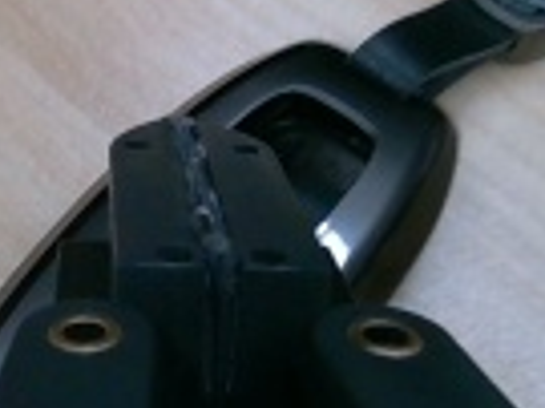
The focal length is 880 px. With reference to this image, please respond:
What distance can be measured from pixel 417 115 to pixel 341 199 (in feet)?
0.08

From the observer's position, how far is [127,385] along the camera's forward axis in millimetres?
64

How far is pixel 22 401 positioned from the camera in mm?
61

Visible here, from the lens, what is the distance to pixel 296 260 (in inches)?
3.09

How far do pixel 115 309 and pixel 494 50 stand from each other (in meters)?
0.09

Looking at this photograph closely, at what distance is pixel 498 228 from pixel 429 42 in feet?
0.10

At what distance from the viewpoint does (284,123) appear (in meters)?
0.12

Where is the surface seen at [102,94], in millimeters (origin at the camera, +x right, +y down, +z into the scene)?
(-29, -18, 146)

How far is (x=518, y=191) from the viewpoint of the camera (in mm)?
142

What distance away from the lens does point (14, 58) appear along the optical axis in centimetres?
14.8

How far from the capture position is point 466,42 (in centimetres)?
14.3

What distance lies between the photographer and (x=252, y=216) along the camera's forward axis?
0.09 metres

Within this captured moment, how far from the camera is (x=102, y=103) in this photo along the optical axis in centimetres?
14.5

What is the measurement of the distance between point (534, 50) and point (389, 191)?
0.158 feet

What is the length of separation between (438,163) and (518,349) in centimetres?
2.7

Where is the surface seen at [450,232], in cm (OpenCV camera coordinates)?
(2.5, 0.4, 13.8)

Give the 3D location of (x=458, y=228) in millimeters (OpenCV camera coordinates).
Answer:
(27, 3, 138)
